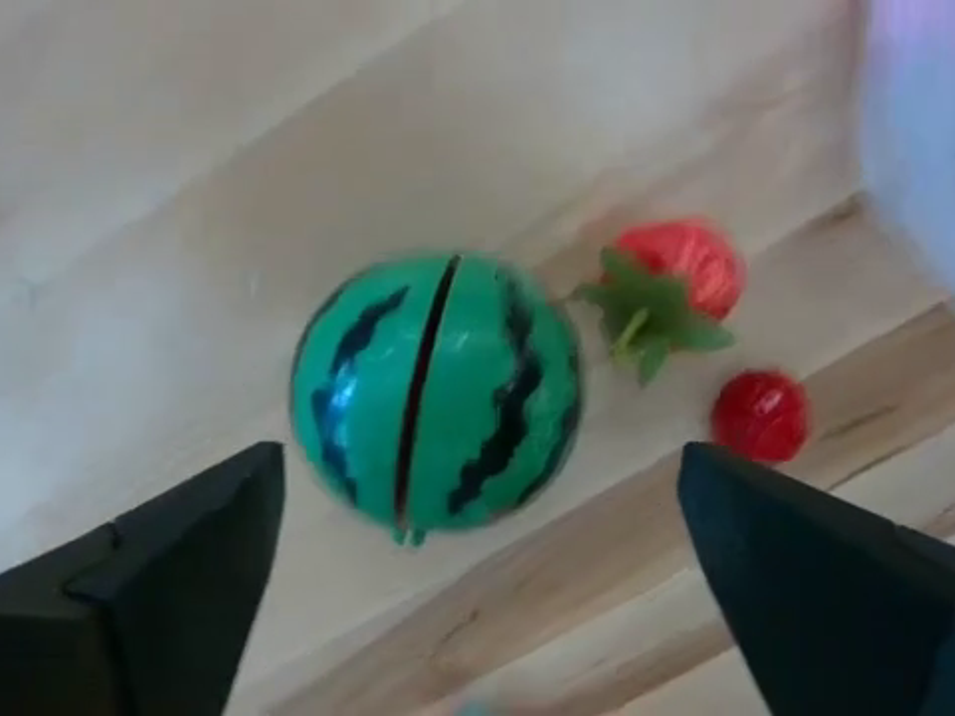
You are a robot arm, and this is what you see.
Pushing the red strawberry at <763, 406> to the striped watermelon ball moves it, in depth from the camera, closer
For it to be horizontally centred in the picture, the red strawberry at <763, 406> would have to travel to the left.
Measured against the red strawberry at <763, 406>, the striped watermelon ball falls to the left in the image.
